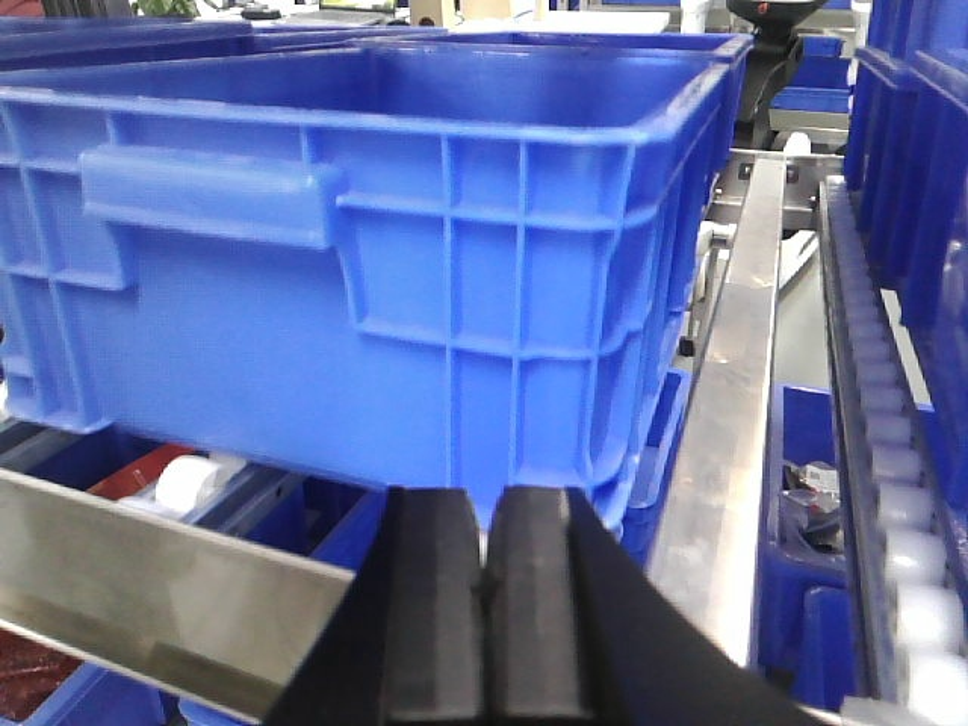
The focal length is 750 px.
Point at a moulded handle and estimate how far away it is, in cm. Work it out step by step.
Pixel: (220, 195)
Edge pixels: (203, 234), (212, 154)
Size in pixels = sqrt((212 - 203)**2 + (234 - 154)**2) = 81 px
Real size ~ 2.9 cm
Depth = focal length * real size / size in pixels = 750 * 2.9 / 81 = 26.9 cm
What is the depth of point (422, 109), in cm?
66.7
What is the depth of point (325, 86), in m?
0.603
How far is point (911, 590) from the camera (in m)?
0.302
